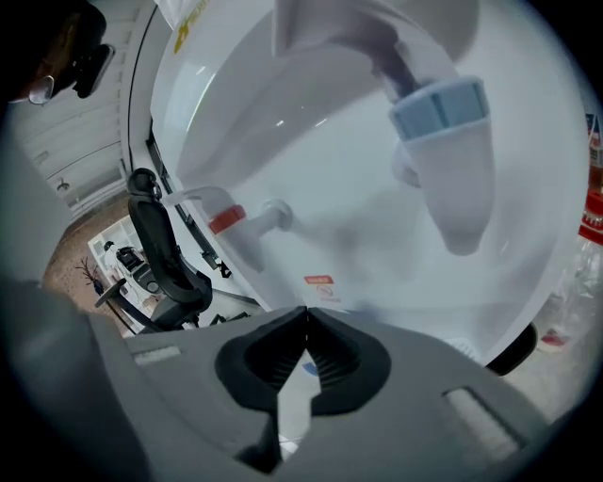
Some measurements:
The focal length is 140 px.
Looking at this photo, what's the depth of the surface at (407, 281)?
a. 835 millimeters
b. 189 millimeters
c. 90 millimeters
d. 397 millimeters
c
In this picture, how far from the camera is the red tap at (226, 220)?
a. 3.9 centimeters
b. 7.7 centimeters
b
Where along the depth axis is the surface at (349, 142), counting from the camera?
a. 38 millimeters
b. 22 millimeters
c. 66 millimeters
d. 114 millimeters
c
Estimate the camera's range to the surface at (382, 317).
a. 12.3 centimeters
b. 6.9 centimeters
a
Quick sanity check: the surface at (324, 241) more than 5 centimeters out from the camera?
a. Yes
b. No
a
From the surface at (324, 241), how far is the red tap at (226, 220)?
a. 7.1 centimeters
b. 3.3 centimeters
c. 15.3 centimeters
a
